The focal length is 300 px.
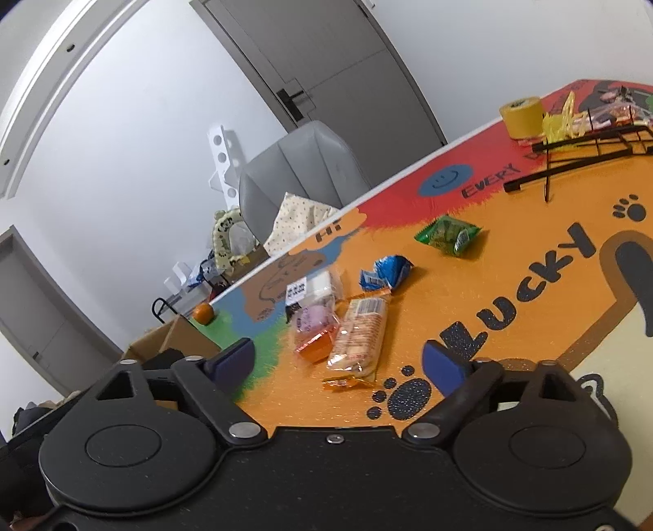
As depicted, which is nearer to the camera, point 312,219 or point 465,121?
point 312,219

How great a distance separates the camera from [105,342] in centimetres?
216.4

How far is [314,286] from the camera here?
1.211 ft

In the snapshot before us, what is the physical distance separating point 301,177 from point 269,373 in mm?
874

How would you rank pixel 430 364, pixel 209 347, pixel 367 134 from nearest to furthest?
pixel 430 364 < pixel 209 347 < pixel 367 134

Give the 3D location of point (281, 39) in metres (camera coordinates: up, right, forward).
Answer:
(1.400, -0.325, 1.456)

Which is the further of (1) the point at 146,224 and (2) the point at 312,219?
(1) the point at 146,224

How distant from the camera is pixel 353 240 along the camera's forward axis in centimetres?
45.6

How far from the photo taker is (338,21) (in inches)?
55.98

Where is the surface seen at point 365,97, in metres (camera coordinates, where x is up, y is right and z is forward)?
(1.078, 0.190, 1.693)

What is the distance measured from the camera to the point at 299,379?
296 mm

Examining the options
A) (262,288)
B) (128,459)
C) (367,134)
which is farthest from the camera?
(367,134)

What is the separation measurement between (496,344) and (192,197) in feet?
6.820

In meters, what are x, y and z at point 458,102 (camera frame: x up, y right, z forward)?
(0.867, 0.642, 1.318)

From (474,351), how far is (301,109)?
184.7 centimetres

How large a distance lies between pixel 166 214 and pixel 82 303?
52.52 inches

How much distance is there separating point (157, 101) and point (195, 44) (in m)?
0.447

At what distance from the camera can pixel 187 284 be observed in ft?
6.472

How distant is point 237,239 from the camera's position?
176.8 centimetres

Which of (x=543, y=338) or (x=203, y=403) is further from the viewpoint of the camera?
(x=543, y=338)

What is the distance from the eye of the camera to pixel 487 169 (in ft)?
1.276

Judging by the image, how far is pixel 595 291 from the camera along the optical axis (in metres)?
0.169

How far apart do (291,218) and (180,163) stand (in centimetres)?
124.3
